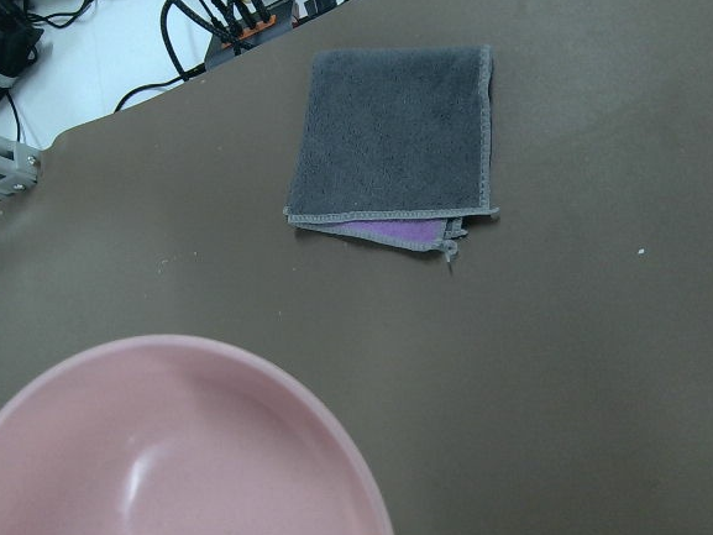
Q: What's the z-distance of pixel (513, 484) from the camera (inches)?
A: Around 12.4 inches.
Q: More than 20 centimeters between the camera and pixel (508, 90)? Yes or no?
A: Yes.
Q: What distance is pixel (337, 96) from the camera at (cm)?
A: It's about 38.0 centimeters away.
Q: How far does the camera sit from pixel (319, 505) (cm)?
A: Roughly 18.4 centimeters from the viewpoint.
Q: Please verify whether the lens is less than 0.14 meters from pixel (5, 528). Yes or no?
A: No.
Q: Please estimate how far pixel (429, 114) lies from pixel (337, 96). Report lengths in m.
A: It comes to 0.065 meters.
